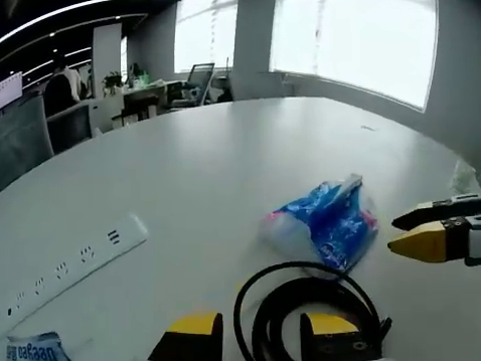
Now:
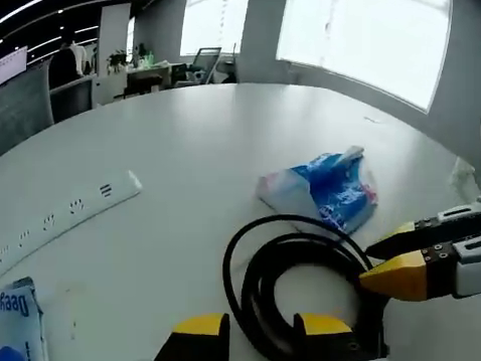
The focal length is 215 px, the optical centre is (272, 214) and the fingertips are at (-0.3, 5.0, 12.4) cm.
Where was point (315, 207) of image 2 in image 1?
[316, 249]
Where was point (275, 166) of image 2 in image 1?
[275, 198]
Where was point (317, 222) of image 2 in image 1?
[319, 266]
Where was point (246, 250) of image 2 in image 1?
[254, 297]
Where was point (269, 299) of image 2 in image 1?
[278, 342]
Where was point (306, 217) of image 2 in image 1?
[308, 262]
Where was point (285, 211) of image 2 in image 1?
[288, 256]
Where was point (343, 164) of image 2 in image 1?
[342, 197]
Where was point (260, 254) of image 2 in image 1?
[267, 300]
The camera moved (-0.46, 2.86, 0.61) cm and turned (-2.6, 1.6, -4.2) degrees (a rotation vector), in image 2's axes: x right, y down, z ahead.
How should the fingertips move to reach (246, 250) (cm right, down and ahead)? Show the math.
Same point in image 1: (254, 297)
Lens distortion: small
With the camera's turn undone = (254, 297) rotated by (2.6, -1.6, 4.2) degrees = (243, 284)
Shift in y = 284 - 250 = 34 px
Pixels from centre = 284 - 214 = 70 px
Depth = (focal length · move down - pixels from centre · move ahead) / shift = (215 · 2.86 - 70 · 0.61) / 34 = (614.9 - 42.7) / 34 = 572.2 / 34 = 16.8 cm
Right of the camera = (x - centre x) · depth / focal length = (246 - 272) · 16.8 / 215 = -2.0 cm
Down from the camera = (y - centre y) · depth / focal length = (250 - 214) · 16.8 / 215 = 2.8 cm
Offset = (right, down, depth) - fingertips = (-2.0, 2.8, 16.8) - (-0.3, 5.0, 12.4) = (-1.7, -2.2, 4.4) cm
Between the fingers? no
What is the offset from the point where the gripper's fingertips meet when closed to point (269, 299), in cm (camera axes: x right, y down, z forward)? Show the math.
Same point in image 1: (278, 342)
Lens distortion: too large to triangulate
Depth by eye ≈ 14.1 cm
Right of the camera ≈ -0.1 cm
Down from the camera ≈ 5.9 cm
Offset = (right, down, depth) - fingertips = (-0.1, 5.9, 14.1) - (-0.3, 5.0, 12.4) = (0.2, 0.9, 1.7) cm
Between the fingers? no
